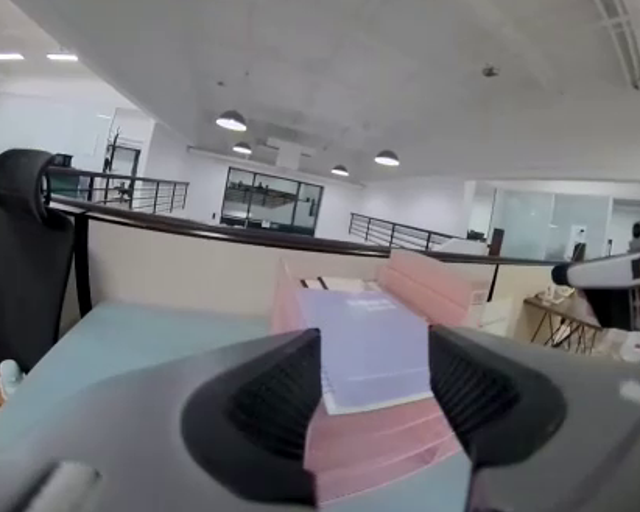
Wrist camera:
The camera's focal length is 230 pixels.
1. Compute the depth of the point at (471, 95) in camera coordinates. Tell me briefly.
Seen from the camera, the point at (471, 95) lies at a depth of 2.776 metres.
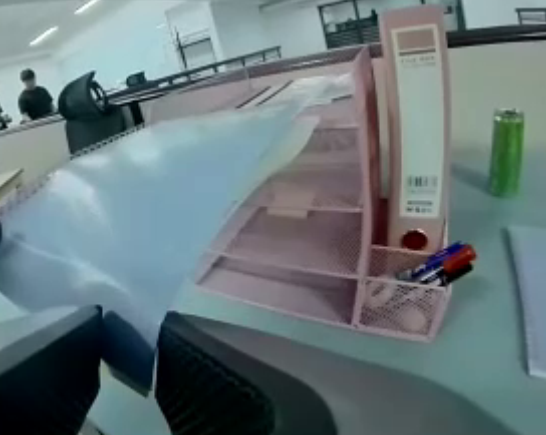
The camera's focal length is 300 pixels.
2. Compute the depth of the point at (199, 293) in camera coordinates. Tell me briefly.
Seen from the camera, the point at (199, 293) lies at a depth of 0.445 metres.
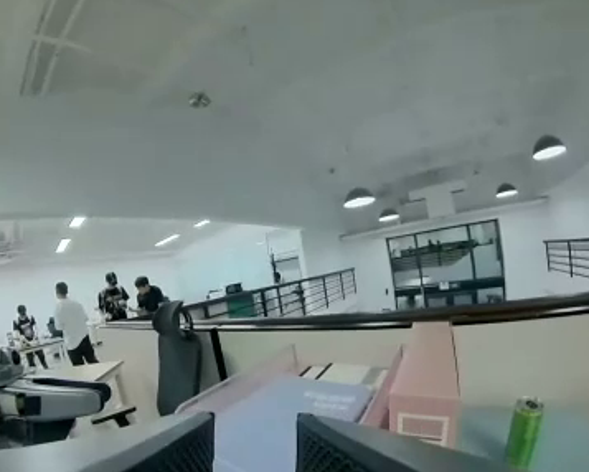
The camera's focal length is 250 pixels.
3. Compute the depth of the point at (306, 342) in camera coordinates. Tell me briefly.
Seen from the camera, the point at (306, 342) lies at a depth of 0.793 metres.
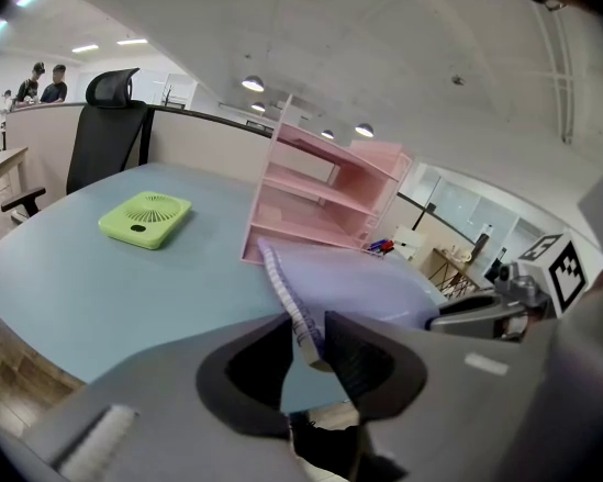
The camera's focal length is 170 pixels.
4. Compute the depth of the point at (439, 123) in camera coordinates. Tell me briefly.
Seen from the camera, the point at (439, 123) lies at a depth of 2.589 metres.
